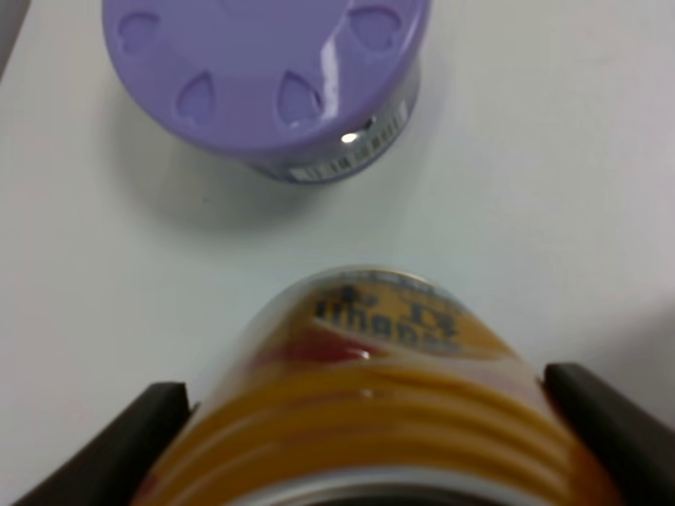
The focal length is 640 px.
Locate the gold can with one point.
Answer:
(370, 421)

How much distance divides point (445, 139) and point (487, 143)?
0.037ft

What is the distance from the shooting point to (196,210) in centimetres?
18.6

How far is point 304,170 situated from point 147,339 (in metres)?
0.068

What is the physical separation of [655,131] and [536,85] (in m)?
0.032

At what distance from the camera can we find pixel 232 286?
18.0 centimetres

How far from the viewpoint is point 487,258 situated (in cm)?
16.8

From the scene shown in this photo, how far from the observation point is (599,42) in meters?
0.171

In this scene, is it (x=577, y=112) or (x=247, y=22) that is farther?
(x=577, y=112)

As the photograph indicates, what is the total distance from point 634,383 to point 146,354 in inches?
5.08

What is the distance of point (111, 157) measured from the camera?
0.194m

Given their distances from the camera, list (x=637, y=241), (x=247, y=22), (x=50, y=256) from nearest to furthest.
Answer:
(x=247, y=22), (x=637, y=241), (x=50, y=256)

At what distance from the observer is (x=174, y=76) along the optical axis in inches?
5.32

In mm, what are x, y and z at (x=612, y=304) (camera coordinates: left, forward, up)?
(-67, 161, -12)

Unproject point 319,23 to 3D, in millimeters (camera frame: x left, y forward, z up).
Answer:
(5, 132, 48)

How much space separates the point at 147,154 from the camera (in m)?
0.192

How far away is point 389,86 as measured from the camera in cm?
13.2

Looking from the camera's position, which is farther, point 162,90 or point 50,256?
point 50,256
